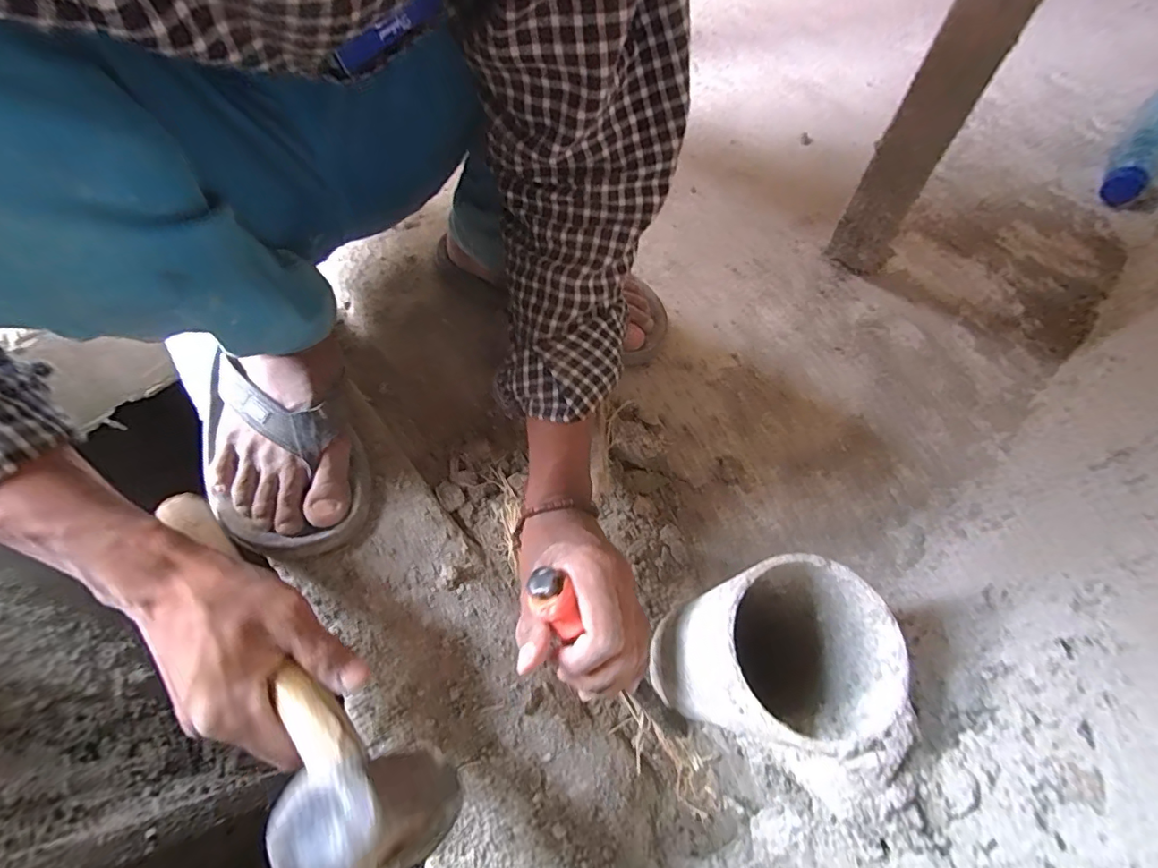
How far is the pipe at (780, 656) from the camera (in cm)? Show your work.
Edges: (650, 654), (908, 654)
Real size: about 15.8 cm
Apparent size = 908 - 650 = 258 px
Focal length: about 510 px
Distance from the camera = focal length * real size / apparent size = 510 * 15.8 / 258 = 31.2 cm
